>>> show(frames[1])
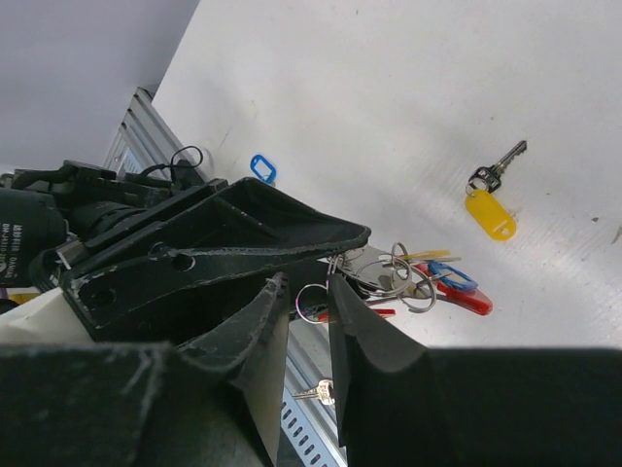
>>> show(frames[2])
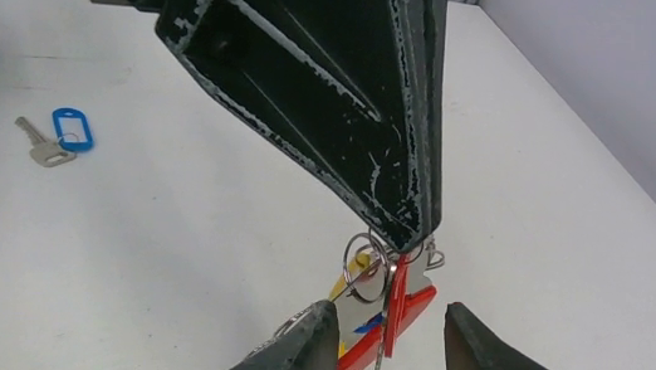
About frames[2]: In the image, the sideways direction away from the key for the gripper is right.
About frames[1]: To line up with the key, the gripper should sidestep right.
